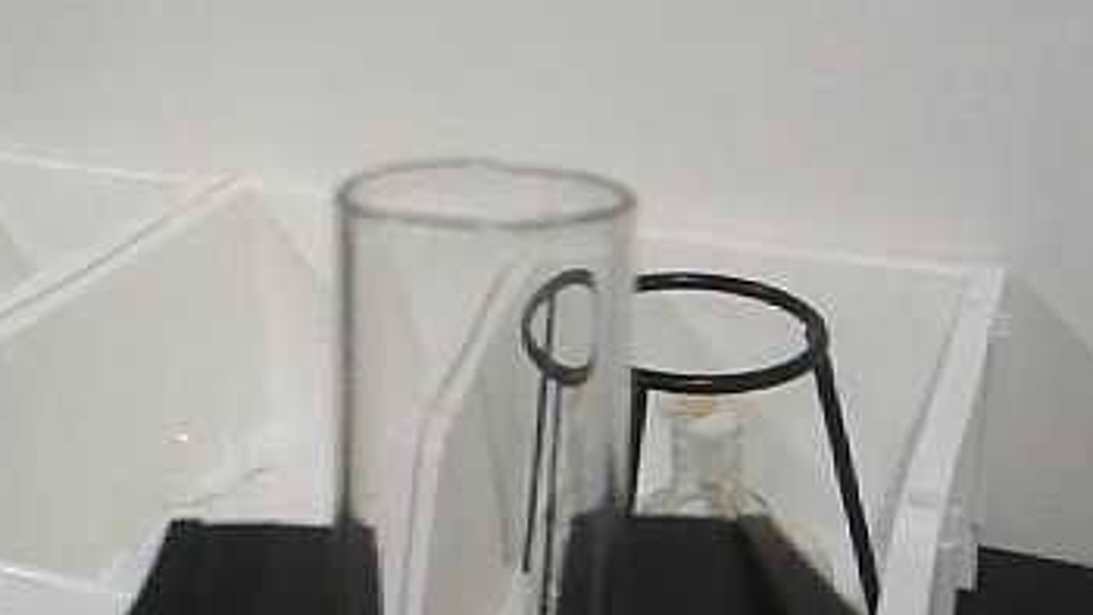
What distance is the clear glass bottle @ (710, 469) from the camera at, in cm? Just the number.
48
